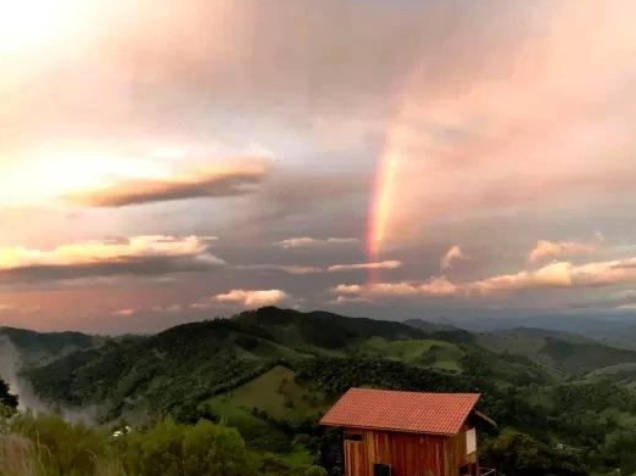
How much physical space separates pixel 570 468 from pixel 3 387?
219 ft

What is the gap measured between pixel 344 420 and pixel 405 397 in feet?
14.6

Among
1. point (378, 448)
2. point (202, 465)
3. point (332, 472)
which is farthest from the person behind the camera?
point (332, 472)

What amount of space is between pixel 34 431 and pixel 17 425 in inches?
15.3

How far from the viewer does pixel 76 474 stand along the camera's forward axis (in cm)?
866

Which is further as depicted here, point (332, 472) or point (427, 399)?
point (332, 472)

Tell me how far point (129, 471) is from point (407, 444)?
31.9 m

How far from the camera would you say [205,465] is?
6385mm

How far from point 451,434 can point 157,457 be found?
3130 centimetres

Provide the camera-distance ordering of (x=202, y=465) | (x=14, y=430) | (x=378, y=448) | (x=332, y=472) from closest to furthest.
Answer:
(x=202, y=465), (x=14, y=430), (x=378, y=448), (x=332, y=472)

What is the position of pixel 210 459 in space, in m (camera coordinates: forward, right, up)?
(6.37, -1.20, -2.46)

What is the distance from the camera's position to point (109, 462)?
7.75 m

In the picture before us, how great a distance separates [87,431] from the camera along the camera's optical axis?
1013cm

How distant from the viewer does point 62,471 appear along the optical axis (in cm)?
903

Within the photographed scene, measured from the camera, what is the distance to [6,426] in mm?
9410

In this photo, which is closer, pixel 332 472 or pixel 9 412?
pixel 9 412

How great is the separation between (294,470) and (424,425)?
3242cm

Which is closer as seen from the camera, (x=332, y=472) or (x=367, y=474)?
(x=367, y=474)

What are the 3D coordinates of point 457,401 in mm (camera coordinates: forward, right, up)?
(37909, 8870, -10510)

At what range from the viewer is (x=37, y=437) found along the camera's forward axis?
916 centimetres

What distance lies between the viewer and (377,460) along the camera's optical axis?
3704 cm

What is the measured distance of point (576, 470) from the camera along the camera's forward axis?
56405 millimetres

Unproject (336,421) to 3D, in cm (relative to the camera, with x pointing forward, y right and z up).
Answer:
(3868, 121, -1223)
